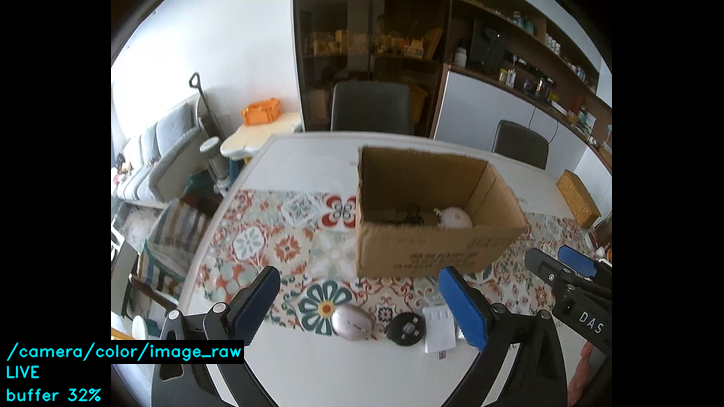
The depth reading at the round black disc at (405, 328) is 22.7 centimeters.
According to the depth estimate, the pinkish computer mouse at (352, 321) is 23.3 centimeters from the camera.
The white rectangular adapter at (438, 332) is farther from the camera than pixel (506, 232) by 4.0 centimeters.
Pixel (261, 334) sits 23.2 centimeters from the camera.
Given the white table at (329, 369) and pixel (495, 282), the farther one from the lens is pixel (495, 282).
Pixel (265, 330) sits 23.7 centimeters from the camera.
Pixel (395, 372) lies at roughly 20.5 centimeters from the camera.
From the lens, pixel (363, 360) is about 21.8 centimeters away.
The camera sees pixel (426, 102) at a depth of 102.4 centimeters.
